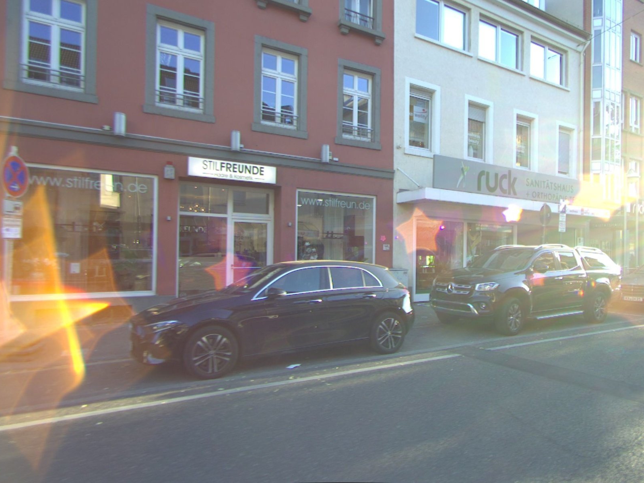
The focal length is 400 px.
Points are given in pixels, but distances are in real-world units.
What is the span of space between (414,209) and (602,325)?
5466 millimetres

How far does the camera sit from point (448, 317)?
29.5 ft

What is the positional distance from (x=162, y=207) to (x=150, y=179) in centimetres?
62

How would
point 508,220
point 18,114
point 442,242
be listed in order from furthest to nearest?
point 508,220 > point 442,242 > point 18,114

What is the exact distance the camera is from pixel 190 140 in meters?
8.97

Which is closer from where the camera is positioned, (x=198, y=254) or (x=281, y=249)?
(x=281, y=249)

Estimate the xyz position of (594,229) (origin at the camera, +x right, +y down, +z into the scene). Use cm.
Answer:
(1170, -51, 1633)

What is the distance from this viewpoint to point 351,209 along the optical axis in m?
12.8

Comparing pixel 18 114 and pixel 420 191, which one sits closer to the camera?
pixel 18 114

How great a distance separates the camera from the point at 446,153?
35.7 ft

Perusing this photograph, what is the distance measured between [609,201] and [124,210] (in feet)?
60.5

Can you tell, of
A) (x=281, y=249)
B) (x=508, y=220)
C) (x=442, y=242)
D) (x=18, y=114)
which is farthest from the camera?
(x=508, y=220)

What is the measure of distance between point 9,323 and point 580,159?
61.7 ft

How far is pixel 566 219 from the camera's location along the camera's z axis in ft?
47.8

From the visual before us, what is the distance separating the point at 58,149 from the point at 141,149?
56.8 inches

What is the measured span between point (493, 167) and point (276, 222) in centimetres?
672

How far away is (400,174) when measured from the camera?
11.7 meters

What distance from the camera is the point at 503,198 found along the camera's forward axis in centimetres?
1182

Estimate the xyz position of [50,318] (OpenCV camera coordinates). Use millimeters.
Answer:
(-5269, 1450, 8033)

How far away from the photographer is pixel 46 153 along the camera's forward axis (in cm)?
794

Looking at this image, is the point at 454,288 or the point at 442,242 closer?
the point at 454,288

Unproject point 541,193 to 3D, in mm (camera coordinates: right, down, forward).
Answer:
(7303, -1527, 12737)

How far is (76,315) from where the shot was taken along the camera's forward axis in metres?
8.18
